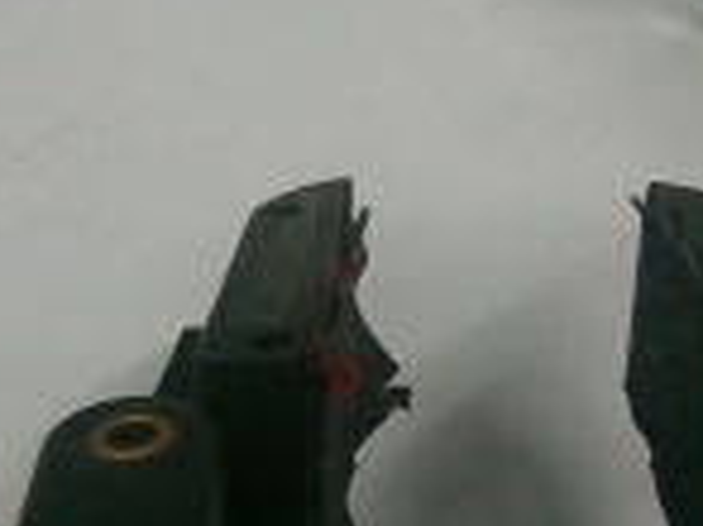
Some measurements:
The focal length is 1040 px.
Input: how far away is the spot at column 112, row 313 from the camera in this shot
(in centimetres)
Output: 13.4 centimetres
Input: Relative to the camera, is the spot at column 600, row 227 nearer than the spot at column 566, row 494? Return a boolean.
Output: false
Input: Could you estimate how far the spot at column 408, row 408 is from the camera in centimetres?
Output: 12.4 centimetres
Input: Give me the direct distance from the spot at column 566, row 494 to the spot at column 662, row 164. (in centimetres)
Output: 5.3 centimetres
